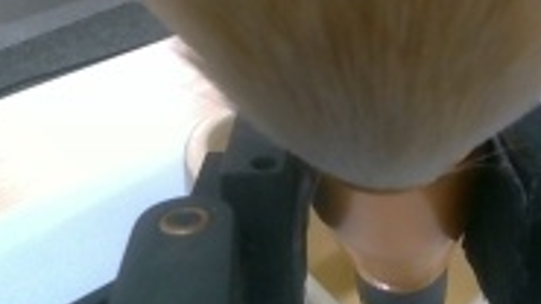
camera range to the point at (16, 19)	1.53 meters.
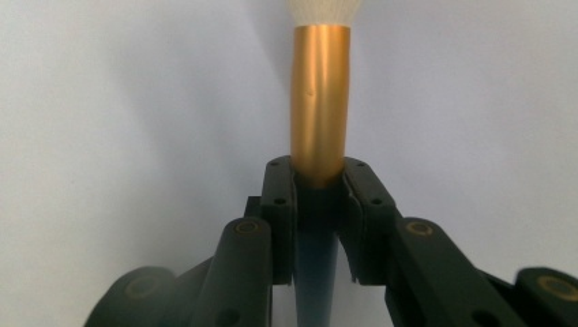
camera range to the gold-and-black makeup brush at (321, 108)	0.07 meters.
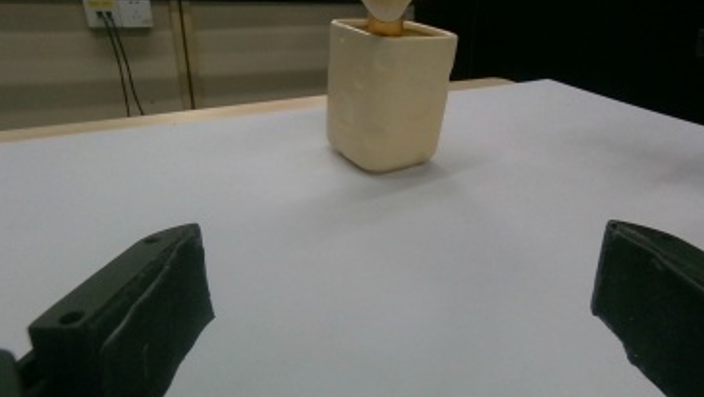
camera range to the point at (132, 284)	0.07 meters.
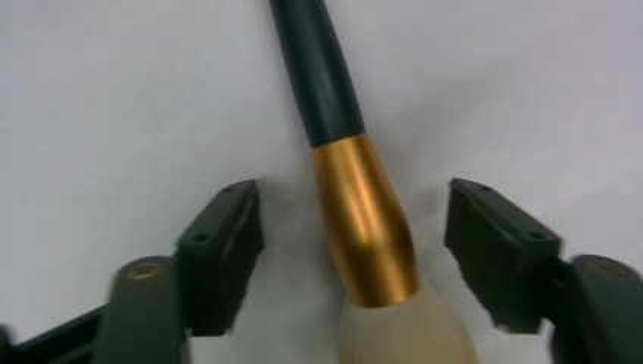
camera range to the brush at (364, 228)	0.09 meters.
